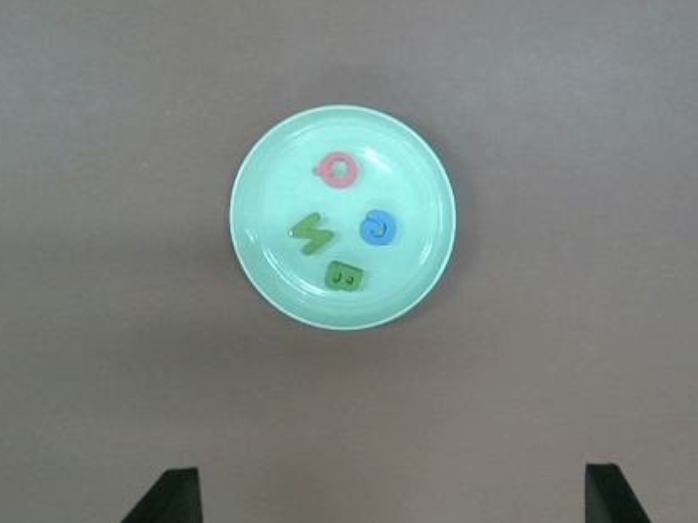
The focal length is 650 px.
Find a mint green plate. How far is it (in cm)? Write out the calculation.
Location: (343, 199)
Endpoints: (231, 217), (454, 217)
Span in pixels = 454 − 231 = 223 px
Actual span ≈ 19.6 cm
Depth = focal length × actual span ÷ span in pixels = 650 × 19.6 ÷ 223 = 57.1 cm
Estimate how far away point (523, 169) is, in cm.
58.9
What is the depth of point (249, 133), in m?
0.585
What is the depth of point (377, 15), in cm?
57.1
